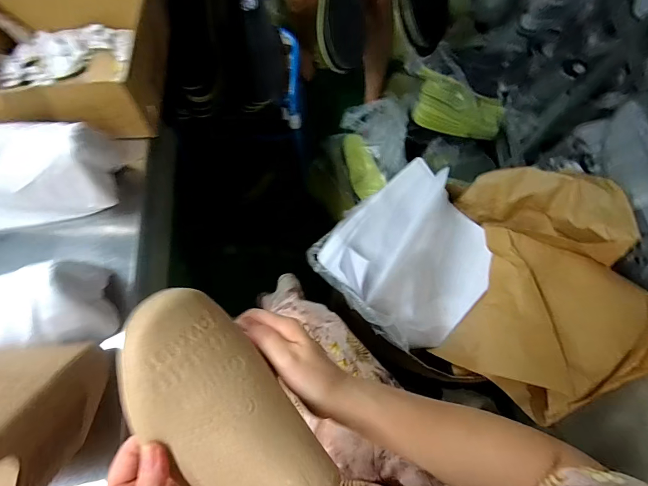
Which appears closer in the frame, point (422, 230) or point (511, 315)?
point (511, 315)

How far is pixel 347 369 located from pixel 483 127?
0.980 meters

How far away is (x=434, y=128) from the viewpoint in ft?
4.004

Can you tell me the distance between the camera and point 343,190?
3.903 ft

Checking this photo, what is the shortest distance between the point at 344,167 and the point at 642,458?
3.276ft

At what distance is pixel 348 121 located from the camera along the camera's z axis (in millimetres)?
1239

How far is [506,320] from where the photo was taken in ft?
2.154

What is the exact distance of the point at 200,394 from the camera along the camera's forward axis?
235 millimetres

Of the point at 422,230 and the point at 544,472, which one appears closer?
the point at 544,472

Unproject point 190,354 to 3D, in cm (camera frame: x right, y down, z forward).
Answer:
(-9.8, 8.2, 24.0)

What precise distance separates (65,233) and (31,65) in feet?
0.938

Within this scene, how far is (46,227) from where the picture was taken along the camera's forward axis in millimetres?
436

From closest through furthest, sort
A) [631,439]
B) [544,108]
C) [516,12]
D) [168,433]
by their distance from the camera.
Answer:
[168,433]
[631,439]
[544,108]
[516,12]

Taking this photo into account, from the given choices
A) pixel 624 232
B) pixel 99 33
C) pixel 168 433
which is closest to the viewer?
pixel 168 433

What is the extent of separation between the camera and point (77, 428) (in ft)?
0.999

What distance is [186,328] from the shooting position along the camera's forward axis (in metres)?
0.245

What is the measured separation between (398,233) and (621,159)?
56.1cm

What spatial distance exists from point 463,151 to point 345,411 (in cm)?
117.7

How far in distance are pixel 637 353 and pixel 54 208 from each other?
3.092ft

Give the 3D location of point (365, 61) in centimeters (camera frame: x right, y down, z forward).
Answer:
(13.3, -61.9, 127.7)

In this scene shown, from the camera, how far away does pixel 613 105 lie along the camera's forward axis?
899 millimetres

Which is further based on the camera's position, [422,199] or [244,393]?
[422,199]

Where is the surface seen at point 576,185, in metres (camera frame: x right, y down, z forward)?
(0.470, -0.104, 0.713)
